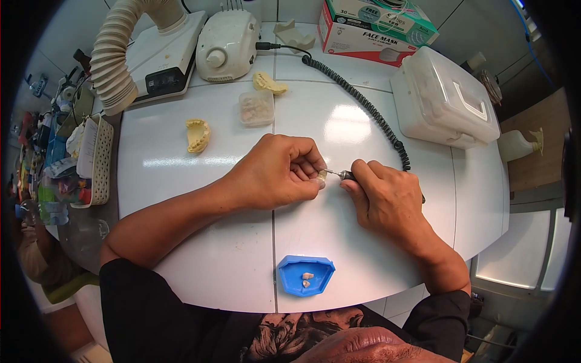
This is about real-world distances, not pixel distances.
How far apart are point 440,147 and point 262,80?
1.302 feet

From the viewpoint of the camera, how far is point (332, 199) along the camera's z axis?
27.7 cm

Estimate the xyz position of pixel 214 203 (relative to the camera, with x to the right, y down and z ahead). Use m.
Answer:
(-0.086, 0.030, 0.191)

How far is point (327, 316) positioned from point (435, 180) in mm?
370

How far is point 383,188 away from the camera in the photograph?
0.692ft

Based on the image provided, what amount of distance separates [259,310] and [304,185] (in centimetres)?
22.2

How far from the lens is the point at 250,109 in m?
0.277

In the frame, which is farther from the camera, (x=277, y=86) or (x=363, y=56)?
(x=363, y=56)

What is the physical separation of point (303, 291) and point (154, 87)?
1.385 feet

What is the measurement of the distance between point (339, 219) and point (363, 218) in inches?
1.66

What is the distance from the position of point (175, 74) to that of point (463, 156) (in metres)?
0.654

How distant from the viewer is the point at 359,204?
0.792 feet

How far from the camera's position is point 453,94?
18.7 cm

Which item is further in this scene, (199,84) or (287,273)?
(199,84)

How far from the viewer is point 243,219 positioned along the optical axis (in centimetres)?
26.2

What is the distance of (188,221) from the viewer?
0.623 feet

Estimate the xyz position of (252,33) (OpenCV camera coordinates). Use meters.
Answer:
(-0.070, -0.246, 0.246)

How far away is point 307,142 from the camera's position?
0.230 metres

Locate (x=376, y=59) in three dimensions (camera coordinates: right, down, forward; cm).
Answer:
(18.0, -25.1, 31.4)

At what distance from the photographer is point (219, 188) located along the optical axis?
199 mm
